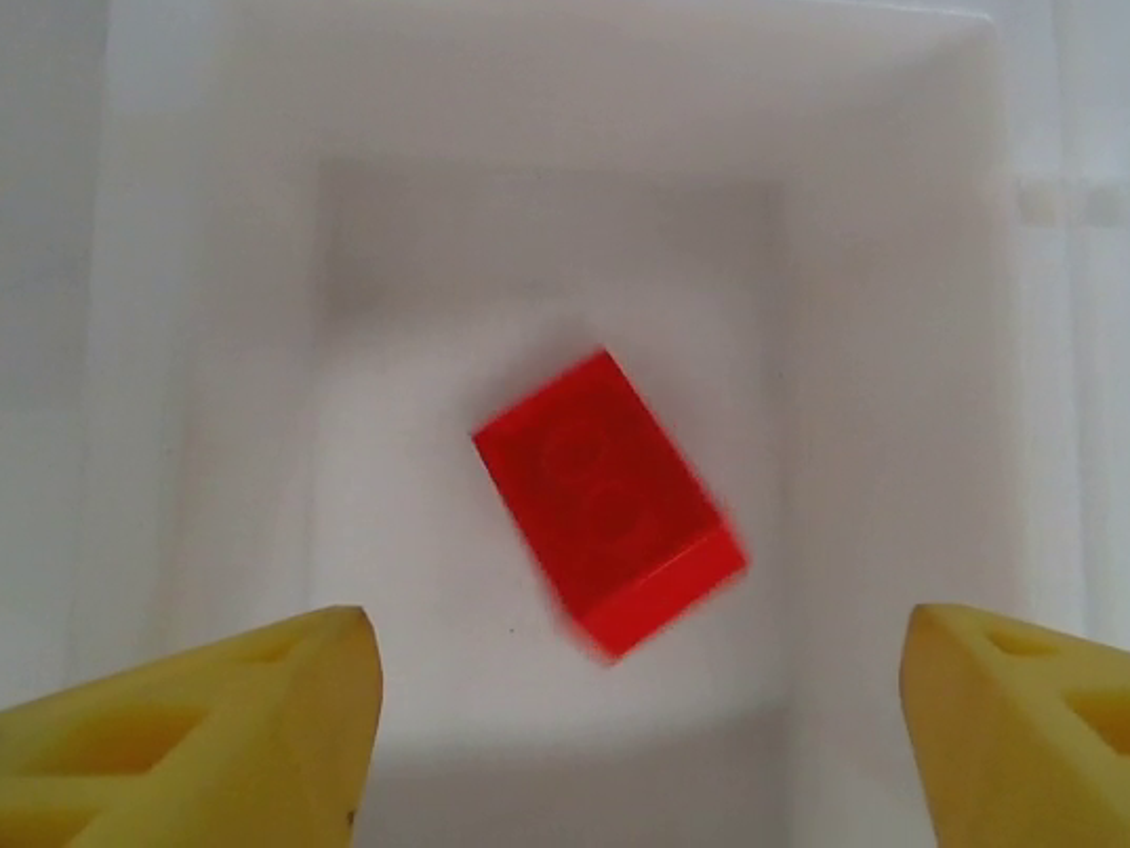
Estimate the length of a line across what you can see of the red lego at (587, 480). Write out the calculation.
Actual size ≈ 4.6 cm
Edge pixels: (530, 394), (678, 617)
Size in the image = √((678 - 530)² + (617 - 394)²) = 268 px
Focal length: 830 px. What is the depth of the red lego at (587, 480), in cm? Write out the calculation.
Distance from the camera = focal length · actual size / size in the image = 830 · 4.6 / 268 = 14.2 cm
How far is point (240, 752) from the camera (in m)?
0.064
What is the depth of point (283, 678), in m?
0.074
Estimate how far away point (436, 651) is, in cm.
16.3
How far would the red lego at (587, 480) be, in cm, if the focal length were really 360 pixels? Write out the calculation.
Distance from the camera = focal length · actual size / size in the image = 360 · 4.6 / 268 = 6.2 cm
